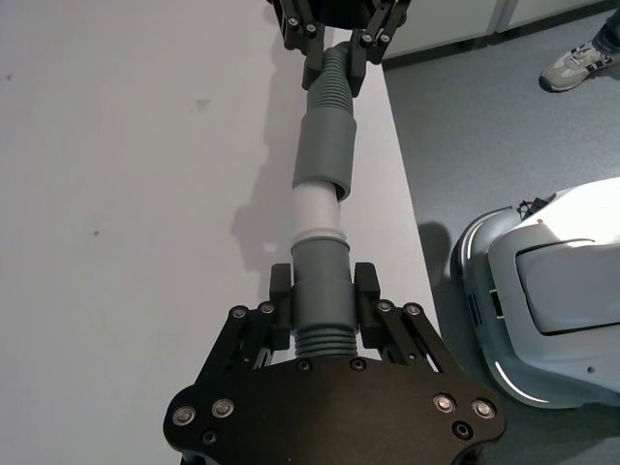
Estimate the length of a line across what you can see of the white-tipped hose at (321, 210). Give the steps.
Physical size ~ 2.2 cm
Edge pixels: (294, 213), (339, 209)
Apparent size = sqrt((339 - 294)**2 + (213 - 209)**2) = 45 px
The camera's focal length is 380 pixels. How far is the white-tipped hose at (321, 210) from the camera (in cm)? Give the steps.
Distance from the camera = focal length * physical size / apparent size = 380 * 2.2 / 45 = 18.6 cm
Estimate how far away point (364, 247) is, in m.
0.321
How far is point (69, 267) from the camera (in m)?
0.332
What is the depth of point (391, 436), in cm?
10.5
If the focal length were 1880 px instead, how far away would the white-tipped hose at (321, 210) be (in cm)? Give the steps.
Distance from the camera = focal length * physical size / apparent size = 1880 * 2.2 / 45 = 91.9 cm
